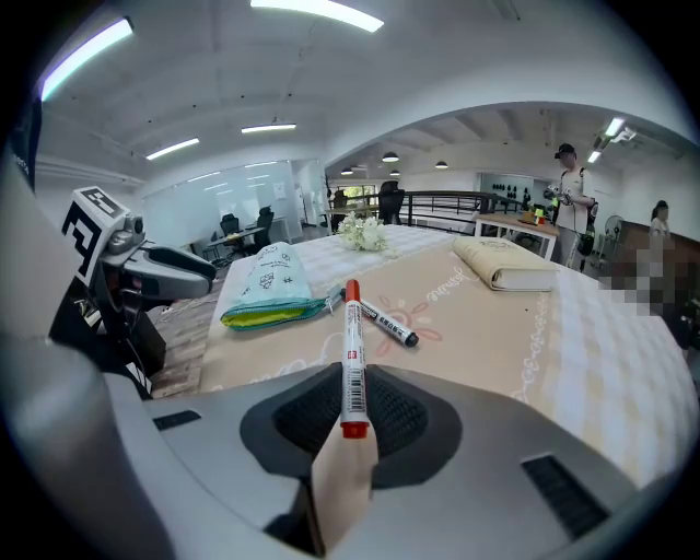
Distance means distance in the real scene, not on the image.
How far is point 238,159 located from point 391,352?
19.122 ft

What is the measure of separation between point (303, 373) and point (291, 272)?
0.21 meters

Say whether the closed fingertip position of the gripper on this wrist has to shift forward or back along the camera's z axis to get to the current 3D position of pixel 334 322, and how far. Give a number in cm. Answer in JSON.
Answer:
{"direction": "forward", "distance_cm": 11.3}

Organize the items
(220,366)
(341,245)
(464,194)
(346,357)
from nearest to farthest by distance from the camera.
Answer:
1. (346,357)
2. (220,366)
3. (341,245)
4. (464,194)

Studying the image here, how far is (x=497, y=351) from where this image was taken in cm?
14.1

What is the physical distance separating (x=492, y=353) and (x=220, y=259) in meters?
5.03

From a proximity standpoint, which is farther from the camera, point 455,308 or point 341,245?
point 341,245

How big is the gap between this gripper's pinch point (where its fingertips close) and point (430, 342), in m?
0.12

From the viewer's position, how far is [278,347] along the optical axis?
184 mm

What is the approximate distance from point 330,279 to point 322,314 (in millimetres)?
116

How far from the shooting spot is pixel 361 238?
46.8 cm

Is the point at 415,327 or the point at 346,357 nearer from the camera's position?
the point at 346,357

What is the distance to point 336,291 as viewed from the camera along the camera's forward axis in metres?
0.26

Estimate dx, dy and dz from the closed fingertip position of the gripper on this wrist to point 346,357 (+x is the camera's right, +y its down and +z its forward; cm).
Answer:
(0.2, 0.1, 1.0)

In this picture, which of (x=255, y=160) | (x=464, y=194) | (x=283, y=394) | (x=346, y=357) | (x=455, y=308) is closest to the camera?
(x=283, y=394)

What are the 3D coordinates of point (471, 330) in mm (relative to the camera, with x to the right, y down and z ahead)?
(147, 58, 174)

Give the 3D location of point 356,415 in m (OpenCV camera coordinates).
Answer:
(0.002, 0.083, 0.088)

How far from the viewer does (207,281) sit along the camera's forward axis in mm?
159

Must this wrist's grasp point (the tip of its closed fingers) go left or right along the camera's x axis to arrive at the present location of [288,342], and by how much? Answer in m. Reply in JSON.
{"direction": "left", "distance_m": 0.073}

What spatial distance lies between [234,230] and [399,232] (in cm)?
497.6

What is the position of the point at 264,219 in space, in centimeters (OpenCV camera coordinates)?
(-171.6, -124.9, 285.9)

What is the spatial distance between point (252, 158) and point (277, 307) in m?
5.71

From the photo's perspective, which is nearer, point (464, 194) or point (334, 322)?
point (334, 322)

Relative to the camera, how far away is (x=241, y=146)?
10.829 feet

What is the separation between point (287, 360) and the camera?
167 mm

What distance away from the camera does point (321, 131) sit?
4.22 metres

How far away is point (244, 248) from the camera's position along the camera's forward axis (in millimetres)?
2521
